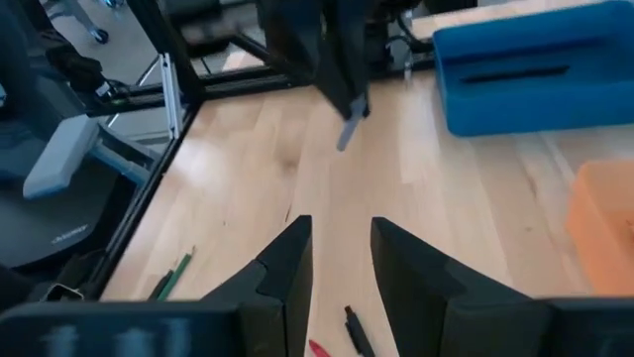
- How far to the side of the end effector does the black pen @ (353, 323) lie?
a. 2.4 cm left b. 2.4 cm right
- b
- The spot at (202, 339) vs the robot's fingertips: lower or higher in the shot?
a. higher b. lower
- b
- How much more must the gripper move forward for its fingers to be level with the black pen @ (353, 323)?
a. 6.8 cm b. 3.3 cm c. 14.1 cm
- c
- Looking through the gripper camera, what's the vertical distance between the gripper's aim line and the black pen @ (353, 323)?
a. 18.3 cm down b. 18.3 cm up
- a
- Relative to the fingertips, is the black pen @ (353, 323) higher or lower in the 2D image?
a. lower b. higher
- a
